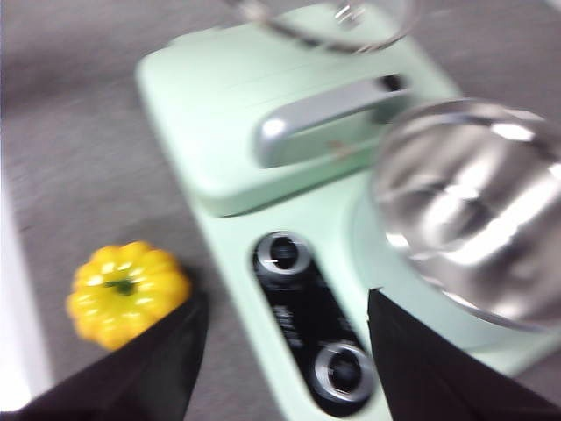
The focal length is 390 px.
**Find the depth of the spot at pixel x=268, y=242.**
28.6 centimetres

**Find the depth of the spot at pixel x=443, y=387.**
7.4 centimetres

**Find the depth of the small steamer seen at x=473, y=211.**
29.2 centimetres

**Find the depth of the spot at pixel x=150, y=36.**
48.3 centimetres

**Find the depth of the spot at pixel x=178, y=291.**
29.7 centimetres

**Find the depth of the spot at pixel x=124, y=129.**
41.3 centimetres

